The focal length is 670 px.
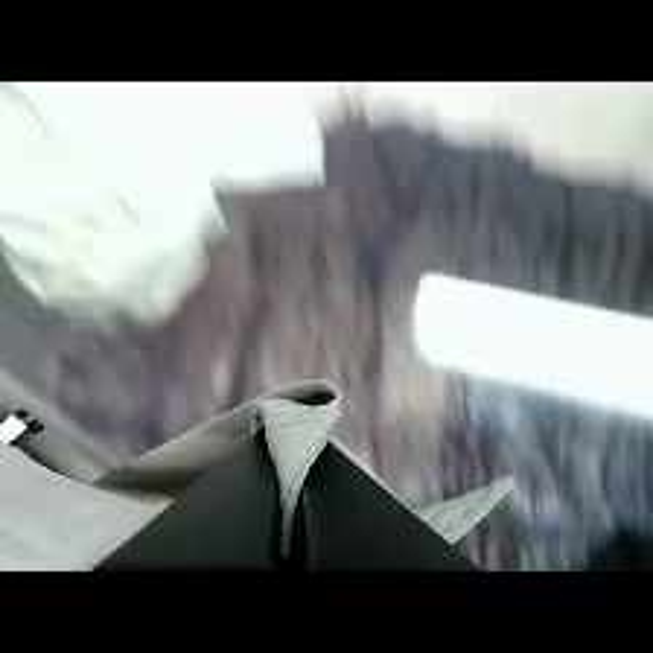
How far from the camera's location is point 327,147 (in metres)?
0.682

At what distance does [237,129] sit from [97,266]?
20.7 cm

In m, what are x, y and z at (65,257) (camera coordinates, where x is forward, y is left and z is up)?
(0.652, 0.212, 0.102)

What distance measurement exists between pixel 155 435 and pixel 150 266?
6.26 inches

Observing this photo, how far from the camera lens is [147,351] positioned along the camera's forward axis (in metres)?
0.644

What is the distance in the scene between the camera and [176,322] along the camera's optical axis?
2.130ft

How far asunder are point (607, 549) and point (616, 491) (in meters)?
0.047

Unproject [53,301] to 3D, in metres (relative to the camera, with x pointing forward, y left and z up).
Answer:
(0.669, 0.230, 0.061)

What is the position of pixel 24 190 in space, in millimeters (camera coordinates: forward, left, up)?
(638, 246, 164)

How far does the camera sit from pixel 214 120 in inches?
27.46

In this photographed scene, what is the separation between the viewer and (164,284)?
63.4 centimetres

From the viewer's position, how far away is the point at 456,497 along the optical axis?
0.560 m

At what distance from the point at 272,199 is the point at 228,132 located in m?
0.093

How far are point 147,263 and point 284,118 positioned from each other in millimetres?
222

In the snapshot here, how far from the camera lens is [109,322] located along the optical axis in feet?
2.178

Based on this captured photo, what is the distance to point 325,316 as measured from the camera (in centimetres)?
62.3

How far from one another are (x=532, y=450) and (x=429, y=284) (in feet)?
0.564

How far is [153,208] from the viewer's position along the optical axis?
0.657m
